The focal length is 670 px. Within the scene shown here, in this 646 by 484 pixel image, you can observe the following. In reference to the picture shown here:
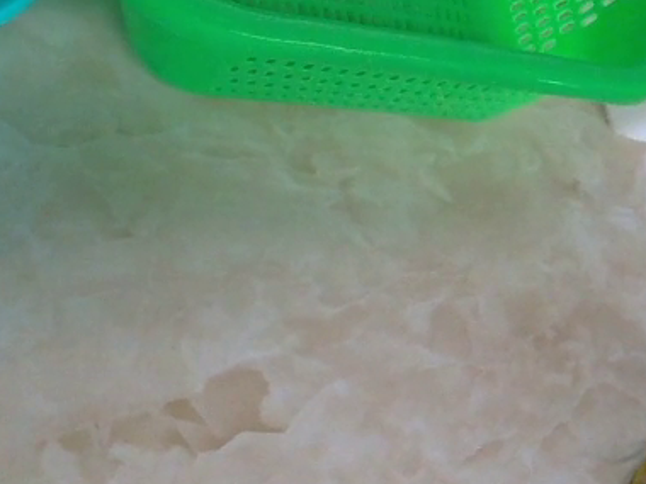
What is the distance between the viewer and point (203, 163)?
278 millimetres

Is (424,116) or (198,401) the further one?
(424,116)

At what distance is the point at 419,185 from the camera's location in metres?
0.32

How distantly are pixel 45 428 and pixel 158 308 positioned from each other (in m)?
0.06

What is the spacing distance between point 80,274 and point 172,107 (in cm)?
8.1

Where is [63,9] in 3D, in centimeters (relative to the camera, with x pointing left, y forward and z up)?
(11.0, 27.5, 9.9)

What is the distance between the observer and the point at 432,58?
0.21m

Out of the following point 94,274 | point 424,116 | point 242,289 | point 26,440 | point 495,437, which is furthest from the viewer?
point 424,116

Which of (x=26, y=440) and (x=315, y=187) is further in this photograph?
(x=315, y=187)

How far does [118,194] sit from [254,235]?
0.06 metres

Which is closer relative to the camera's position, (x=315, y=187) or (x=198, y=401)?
(x=198, y=401)

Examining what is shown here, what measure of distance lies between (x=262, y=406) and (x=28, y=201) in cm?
11.7

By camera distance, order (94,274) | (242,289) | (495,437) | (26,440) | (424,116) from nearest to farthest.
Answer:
1. (26,440)
2. (94,274)
3. (242,289)
4. (495,437)
5. (424,116)

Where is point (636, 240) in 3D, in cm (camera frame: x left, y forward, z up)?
(-16.8, 36.2, 0.1)

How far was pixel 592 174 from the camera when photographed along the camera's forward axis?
0.36 metres

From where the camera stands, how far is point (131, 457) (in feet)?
0.77

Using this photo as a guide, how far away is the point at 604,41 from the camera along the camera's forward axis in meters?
0.30

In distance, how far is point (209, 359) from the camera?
255mm

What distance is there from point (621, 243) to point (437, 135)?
117 mm

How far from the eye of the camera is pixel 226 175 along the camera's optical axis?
0.28m

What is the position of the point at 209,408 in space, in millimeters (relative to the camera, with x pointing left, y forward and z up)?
(42, 250, -61)

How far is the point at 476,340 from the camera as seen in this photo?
0.30 meters

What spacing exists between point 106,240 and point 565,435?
216 mm
